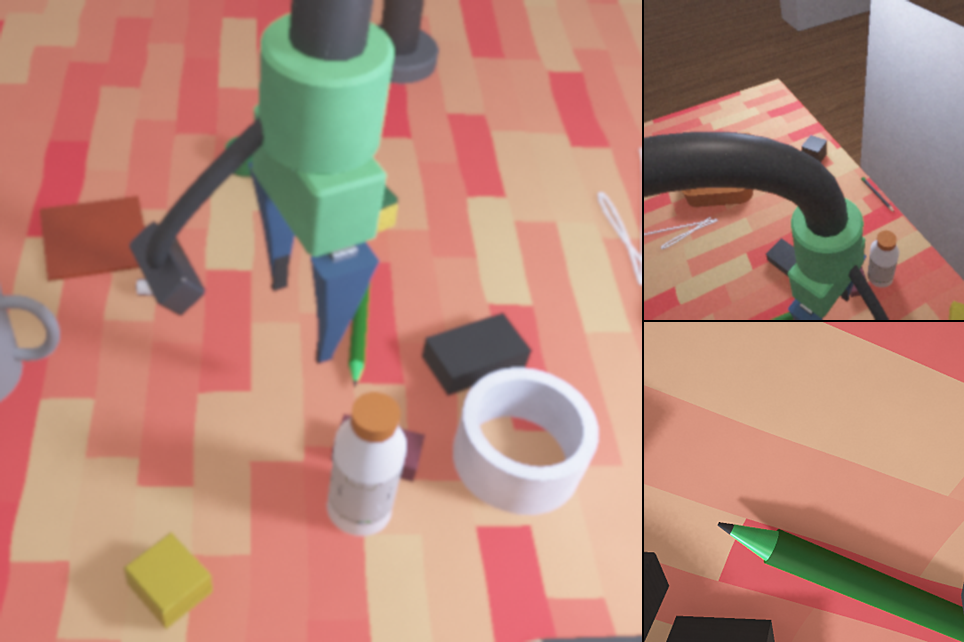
Operator: Taking depth into account, what's the distance between the marker at (852, 579) and pixel (774, 466) in inches?
Robot: approx. 2.0 inches
Operator: I want to know how far pixel (929, 605) is from the camera. Give it in inches.
Robot: approx. 7.1 inches
Operator: How much distance separates the camera from the marker at (852, 579) in inches?
Robot: approx. 6.9 inches
Operator: If I'm looking through this camera, how far away is pixel (919, 618) in inches?
Robot: approx. 7.1 inches
Operator: camera to pixel (766, 390) distance pls
Give it in inches.
Robot: approx. 5.6 inches
